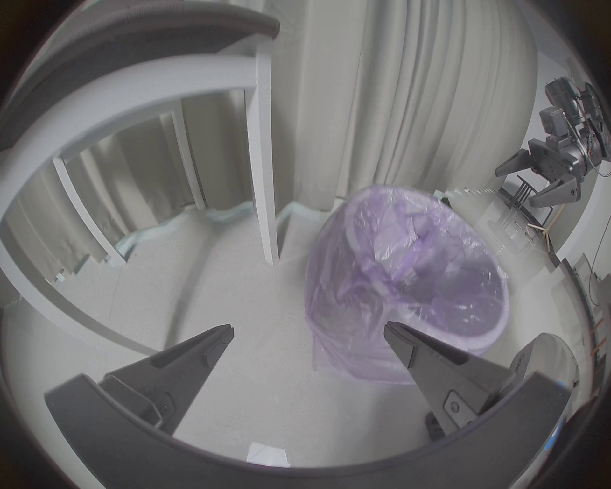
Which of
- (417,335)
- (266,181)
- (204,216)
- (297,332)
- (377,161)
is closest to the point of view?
(417,335)

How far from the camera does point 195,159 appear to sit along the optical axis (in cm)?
39.2

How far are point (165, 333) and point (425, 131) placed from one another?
1.123 m

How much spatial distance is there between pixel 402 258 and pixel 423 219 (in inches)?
2.88

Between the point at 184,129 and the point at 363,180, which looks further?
the point at 363,180

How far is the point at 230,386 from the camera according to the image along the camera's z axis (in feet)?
0.723

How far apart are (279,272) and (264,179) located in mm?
225

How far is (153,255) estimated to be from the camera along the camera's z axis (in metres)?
0.388

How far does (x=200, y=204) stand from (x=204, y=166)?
162 mm

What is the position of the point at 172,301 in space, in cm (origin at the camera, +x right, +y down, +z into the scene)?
(-30.9, 13.0, 30.8)

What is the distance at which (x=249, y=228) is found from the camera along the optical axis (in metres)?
0.495

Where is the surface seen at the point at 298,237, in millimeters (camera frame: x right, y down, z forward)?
(-17, -24, 482)

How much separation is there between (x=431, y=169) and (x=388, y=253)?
2.426ft

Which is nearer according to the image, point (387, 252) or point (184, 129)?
point (387, 252)

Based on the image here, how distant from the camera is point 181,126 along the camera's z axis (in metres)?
0.318

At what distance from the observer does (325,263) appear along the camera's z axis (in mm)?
166

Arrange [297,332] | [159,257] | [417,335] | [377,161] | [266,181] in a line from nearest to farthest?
[417,335], [266,181], [297,332], [159,257], [377,161]

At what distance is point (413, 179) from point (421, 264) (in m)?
0.709

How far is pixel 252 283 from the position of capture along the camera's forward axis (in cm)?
36.6

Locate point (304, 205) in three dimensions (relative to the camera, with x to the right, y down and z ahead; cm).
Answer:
(0.0, -14.0, 56.8)

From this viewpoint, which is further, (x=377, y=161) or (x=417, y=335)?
(x=377, y=161)

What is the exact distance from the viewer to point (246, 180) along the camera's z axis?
497mm

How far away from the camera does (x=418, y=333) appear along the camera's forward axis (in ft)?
0.214
